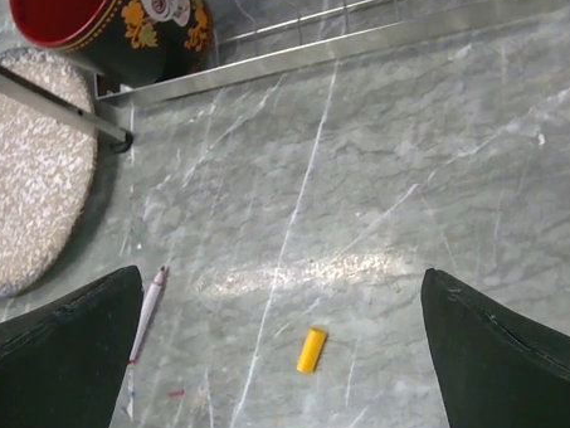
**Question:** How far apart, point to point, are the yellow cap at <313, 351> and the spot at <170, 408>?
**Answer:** It comes to 137 millimeters.

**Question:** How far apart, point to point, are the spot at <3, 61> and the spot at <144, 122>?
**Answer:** It comes to 219 millimeters.

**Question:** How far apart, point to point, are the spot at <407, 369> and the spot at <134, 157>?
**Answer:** It comes to 305 millimeters.

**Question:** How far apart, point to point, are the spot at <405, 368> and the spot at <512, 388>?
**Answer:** It comes to 249 millimeters.

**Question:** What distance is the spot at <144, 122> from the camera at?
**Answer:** Around 467 millimeters.

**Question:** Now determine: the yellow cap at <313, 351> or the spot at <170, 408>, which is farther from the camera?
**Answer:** The farther one is the spot at <170, 408>.

